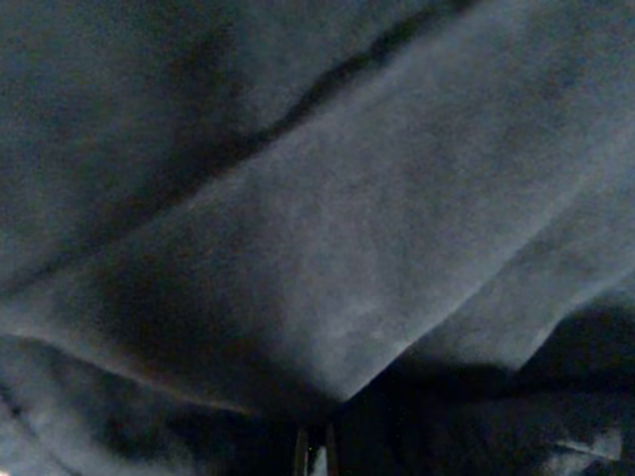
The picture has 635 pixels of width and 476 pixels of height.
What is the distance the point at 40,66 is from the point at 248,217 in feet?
0.140

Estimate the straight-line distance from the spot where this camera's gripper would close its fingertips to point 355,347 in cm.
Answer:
1.3

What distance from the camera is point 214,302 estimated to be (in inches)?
3.51

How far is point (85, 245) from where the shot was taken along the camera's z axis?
8.5 centimetres

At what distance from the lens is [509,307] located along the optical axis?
106mm

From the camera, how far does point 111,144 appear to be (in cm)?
7.9

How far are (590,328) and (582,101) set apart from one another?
0.211ft

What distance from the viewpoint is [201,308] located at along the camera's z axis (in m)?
0.089

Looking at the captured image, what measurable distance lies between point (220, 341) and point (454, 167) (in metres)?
0.061

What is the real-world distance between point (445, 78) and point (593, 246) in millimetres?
57

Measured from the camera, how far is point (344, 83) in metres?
0.079

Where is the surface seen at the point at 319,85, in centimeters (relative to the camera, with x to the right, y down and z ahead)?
(0.0, -2.8, 7.9)

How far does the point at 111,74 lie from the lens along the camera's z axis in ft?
0.240

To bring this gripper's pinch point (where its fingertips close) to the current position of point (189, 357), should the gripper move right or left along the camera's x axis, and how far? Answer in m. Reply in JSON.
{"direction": "left", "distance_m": 0.027}

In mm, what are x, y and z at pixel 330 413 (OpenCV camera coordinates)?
(3, 40, 98)

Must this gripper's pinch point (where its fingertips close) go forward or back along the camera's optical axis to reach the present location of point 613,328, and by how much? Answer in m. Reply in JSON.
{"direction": "forward", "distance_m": 0.021}

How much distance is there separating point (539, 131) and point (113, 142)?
0.083 meters

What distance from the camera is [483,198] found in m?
0.090

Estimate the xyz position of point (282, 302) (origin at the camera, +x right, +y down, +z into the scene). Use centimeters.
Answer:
(-0.7, 1.4, 9.1)

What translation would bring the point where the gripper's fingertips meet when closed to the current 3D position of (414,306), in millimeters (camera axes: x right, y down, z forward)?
(22, -19, 2)

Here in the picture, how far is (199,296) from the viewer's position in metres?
0.089

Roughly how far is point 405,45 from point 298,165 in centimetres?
3.0
